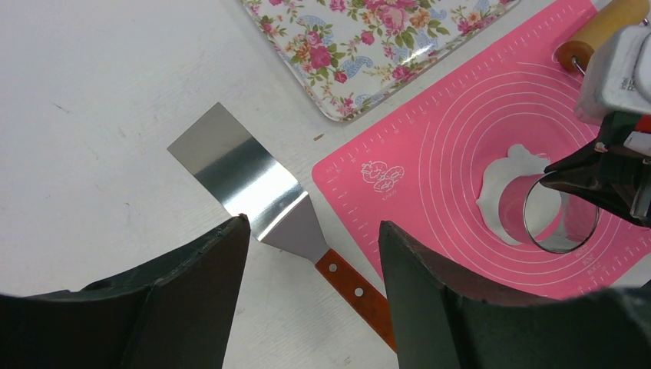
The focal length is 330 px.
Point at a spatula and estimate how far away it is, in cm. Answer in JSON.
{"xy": [256, 188], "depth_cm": 34.0}
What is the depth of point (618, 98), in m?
0.14
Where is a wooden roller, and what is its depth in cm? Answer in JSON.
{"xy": [590, 38], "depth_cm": 35.0}
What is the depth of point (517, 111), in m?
0.38
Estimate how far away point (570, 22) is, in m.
0.39
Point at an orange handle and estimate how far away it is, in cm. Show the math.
Pixel: (353, 287)
Edge pixels: (353, 308), (374, 288)
Apparent span = √((374 - 353)² + (308 - 288)²) = 29 px
True span ≈ 2.4 cm
Depth = focal length · true span / apparent span = 330 · 2.4 / 29 = 27.3 cm
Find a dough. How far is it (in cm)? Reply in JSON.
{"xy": [520, 163], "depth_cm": 36.9}
